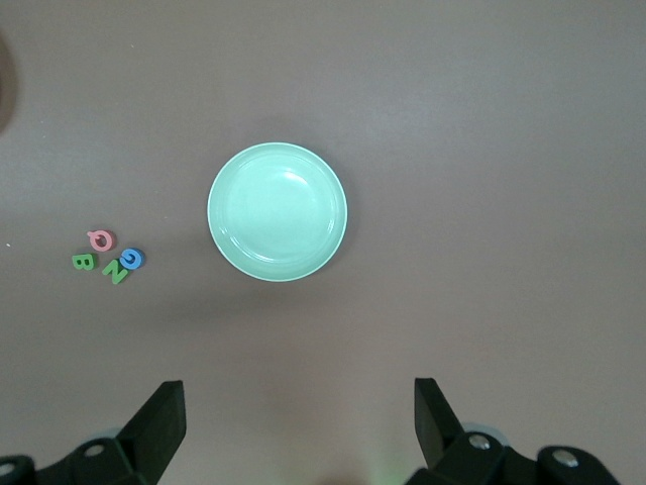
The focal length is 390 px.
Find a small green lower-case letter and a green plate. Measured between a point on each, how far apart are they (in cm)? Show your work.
Small green lower-case letter: at (115, 268), depth ≈ 59.1 cm
Green plate: at (277, 207), depth ≈ 57.5 cm
Offset in the image plane ≈ 26.4 cm
Depth offset = 59.1 - 57.5 = 1.6 cm
Total distance = √(offset in the image plane² + depth offset²) = √(26.4² + 1.6²) = 26.4 cm
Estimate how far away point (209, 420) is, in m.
0.645
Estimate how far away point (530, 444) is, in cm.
65.2
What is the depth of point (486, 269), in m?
0.595
